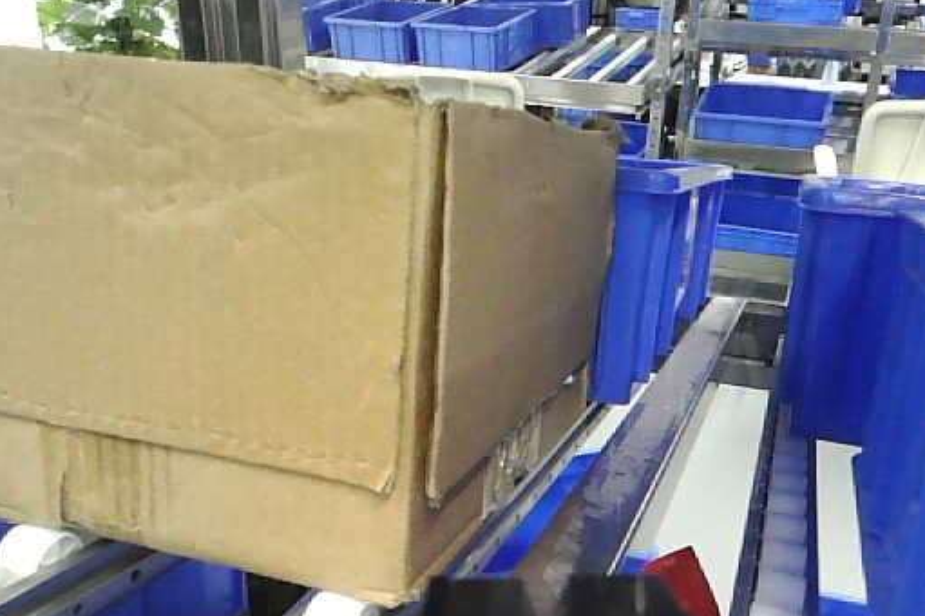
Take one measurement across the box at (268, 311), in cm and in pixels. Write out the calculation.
True size ~ 19.7 cm
Edge pixels: (240, 566), (296, 73)
Size in pixels = sqrt((296 - 240)**2 + (566 - 73)**2) = 496 px
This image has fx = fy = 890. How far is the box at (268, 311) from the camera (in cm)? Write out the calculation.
Distance from the camera = focal length * true size / size in pixels = 890 * 19.7 / 496 = 35.3 cm
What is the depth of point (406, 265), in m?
0.315
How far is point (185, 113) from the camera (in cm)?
31.4
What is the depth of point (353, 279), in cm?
32.0
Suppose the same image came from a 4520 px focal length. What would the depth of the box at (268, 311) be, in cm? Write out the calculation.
Distance from the camera = focal length * true size / size in pixels = 4520 * 19.7 / 496 = 179.5 cm
